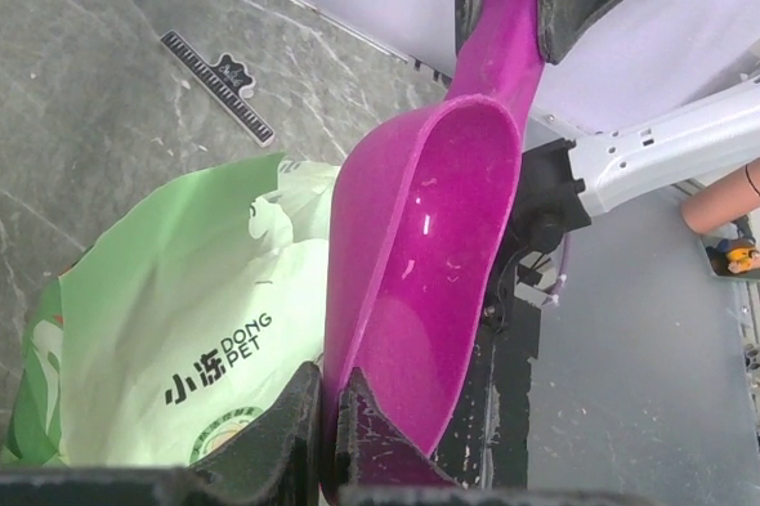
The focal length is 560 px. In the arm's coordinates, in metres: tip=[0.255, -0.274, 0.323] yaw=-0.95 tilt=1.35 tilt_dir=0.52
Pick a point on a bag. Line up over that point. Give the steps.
Bag: pixel (173, 334)
Spot straight below the gripper: (176, 498)
Gap right in the image ≈ -0.037 m
Gap up in the image ≈ 0.039 m
Image right, in the arm's axes = (cos(yaw), sin(yaw)) = (cos(-0.95), sin(-0.95)) = (0.582, -0.813)
Image up, in the arm's axes = (-sin(yaw), cos(yaw)) = (0.813, 0.582)
Move = gap right · image right + gap up · image up = -0.037 · (0.582, -0.813) + 0.039 · (0.813, 0.582) = (0.010, 0.053) m
Target = tip + move = (0.255, -0.274) + (0.010, 0.053) = (0.265, -0.221) m
Distance to move = √(0.010² + 0.053²) = 0.054 m
Lined up to begin with (within 0.02 m)? 0.054 ≥ 0.02, so no
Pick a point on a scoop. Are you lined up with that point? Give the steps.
Scoop: pixel (430, 171)
Spot straight below the gripper: (176, 498)
Gap right in the image ≈ 0.025 m
Gap up in the image ≈ 0.067 m
Image right, in the arm's axes = (cos(yaw), sin(yaw)) = (cos(-0.95), sin(-0.95)) = (0.582, -0.813)
Image up, in the arm's axes = (-sin(yaw), cos(yaw)) = (0.813, 0.582)
Move = gap right · image right + gap up · image up = 0.025 · (0.582, -0.813) + 0.067 · (0.813, 0.582) = (0.069, 0.019) m
Target = tip + move = (0.255, -0.274) + (0.069, 0.019) = (0.324, -0.255) m
Distance to move = √(0.069² + 0.019²) = 0.072 m
Lined up (within 0.02 m)? 0.072 ≥ 0.02, so no
